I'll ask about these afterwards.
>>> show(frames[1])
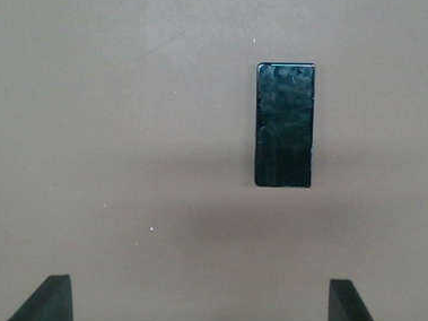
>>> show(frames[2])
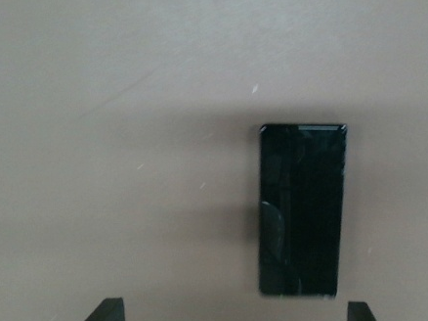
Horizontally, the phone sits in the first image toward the right.
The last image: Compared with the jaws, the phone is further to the right in the image.
